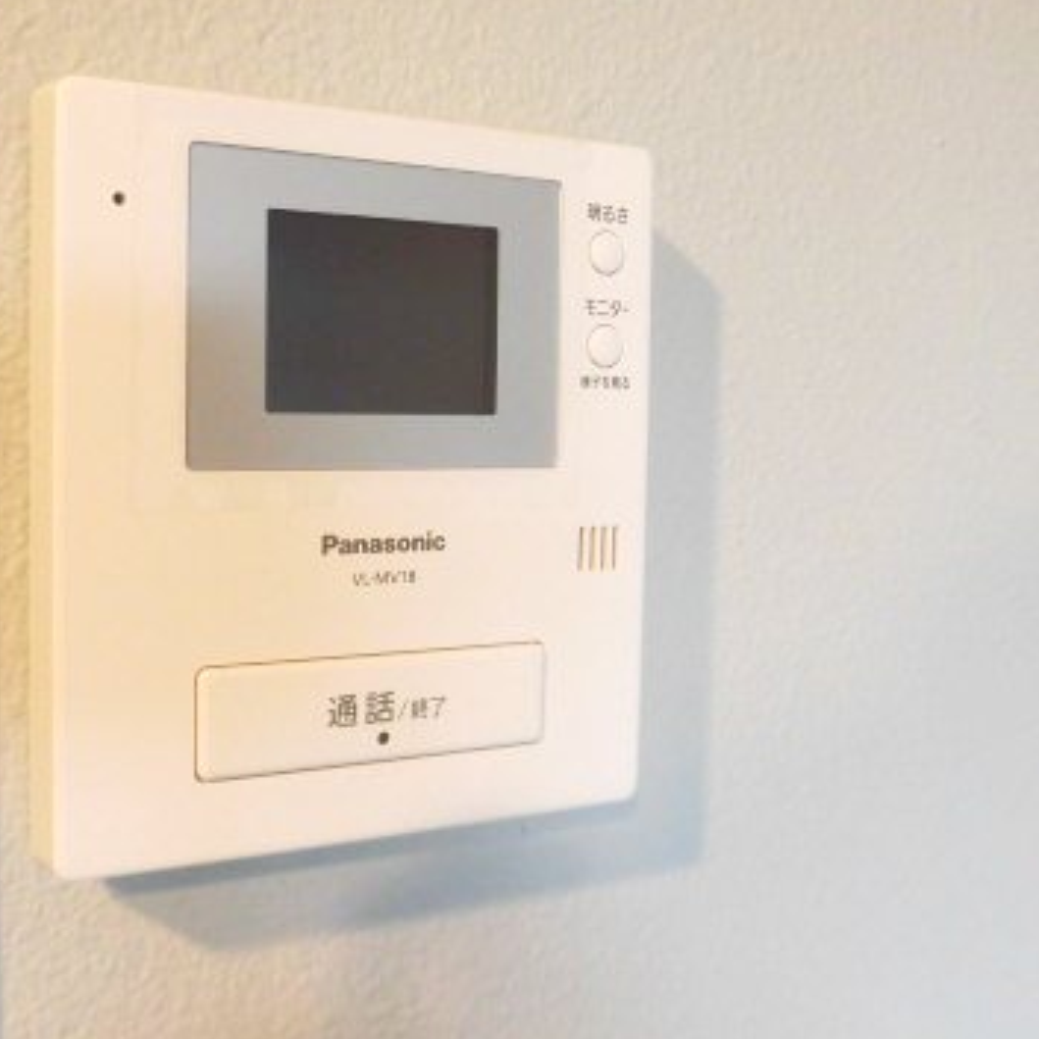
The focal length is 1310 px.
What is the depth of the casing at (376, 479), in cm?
24.3
